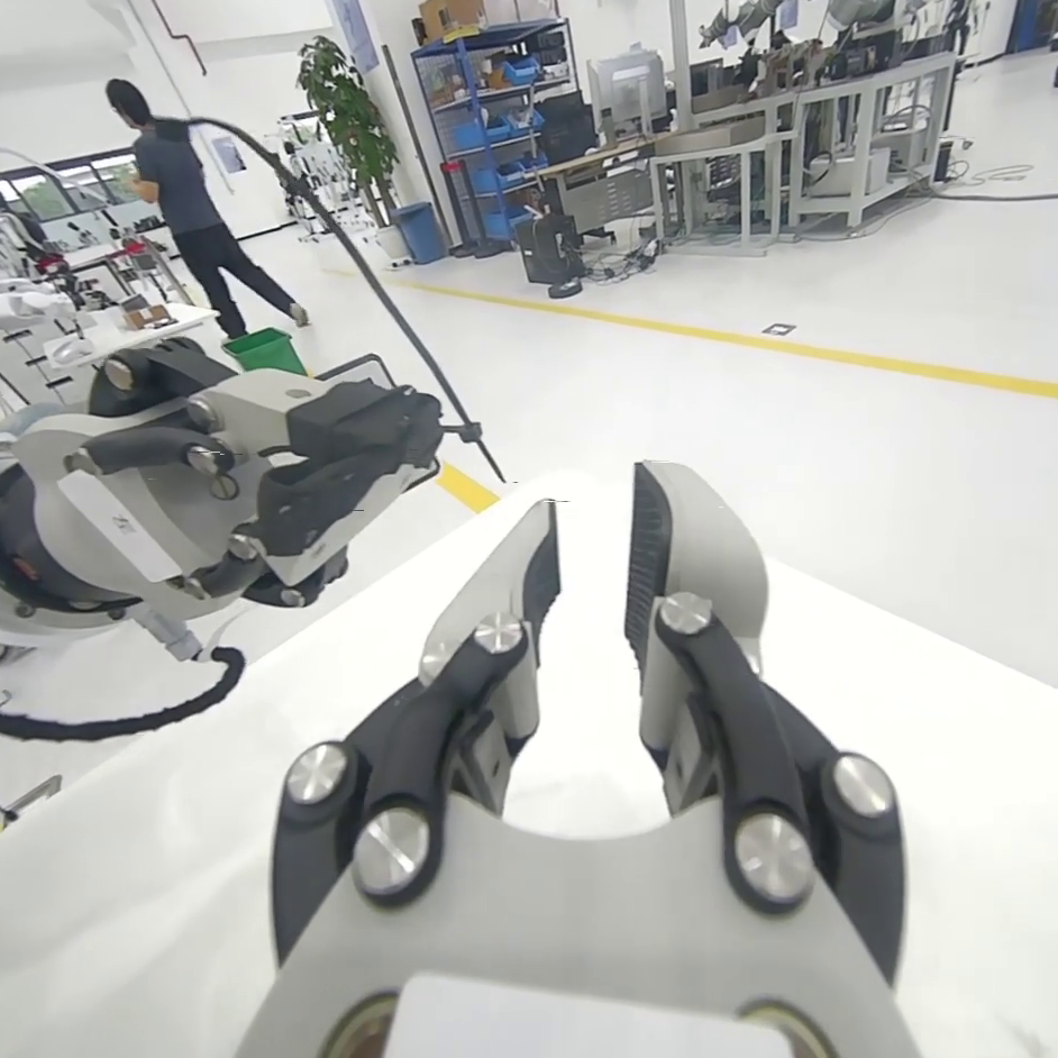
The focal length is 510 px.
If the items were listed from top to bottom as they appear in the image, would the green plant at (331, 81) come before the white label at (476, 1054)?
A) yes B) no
A
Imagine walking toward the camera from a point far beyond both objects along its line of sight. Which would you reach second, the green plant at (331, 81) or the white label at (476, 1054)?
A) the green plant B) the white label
B
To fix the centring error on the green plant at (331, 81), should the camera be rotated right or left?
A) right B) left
B
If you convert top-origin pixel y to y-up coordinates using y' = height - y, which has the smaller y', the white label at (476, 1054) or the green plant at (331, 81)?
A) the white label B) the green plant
A
